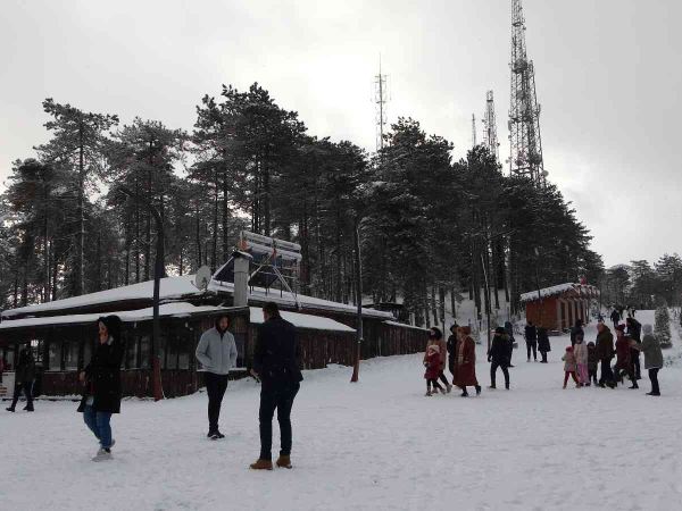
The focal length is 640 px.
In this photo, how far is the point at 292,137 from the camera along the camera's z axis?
3930 centimetres

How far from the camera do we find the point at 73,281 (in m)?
40.4

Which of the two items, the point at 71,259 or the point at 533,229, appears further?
the point at 533,229

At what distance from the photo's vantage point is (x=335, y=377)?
1008 inches

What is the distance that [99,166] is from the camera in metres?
40.0

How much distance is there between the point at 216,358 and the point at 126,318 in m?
12.8

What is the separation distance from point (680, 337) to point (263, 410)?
31329mm

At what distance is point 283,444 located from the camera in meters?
7.00

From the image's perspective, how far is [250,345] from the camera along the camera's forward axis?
76.3ft

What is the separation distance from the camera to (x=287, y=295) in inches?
1206

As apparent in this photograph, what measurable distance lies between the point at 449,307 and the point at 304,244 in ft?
80.3

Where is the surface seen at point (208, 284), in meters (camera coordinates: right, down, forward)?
(-5.20, 1.14, 24.70)

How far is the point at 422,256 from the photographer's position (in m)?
39.6

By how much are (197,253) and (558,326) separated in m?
30.8

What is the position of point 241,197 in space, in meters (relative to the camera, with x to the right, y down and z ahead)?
(-6.40, -3.77, 40.57)

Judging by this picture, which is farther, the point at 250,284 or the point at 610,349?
the point at 250,284

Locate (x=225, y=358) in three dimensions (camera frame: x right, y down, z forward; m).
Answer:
(-1.72, 1.53, 9.39)

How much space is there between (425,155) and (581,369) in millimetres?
29528

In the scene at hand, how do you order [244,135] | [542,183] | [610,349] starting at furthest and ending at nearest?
[542,183] → [244,135] → [610,349]

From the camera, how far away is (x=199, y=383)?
21078mm

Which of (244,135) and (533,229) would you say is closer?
(244,135)

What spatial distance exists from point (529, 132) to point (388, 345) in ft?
150

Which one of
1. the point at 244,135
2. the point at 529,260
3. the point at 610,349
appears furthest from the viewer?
the point at 529,260
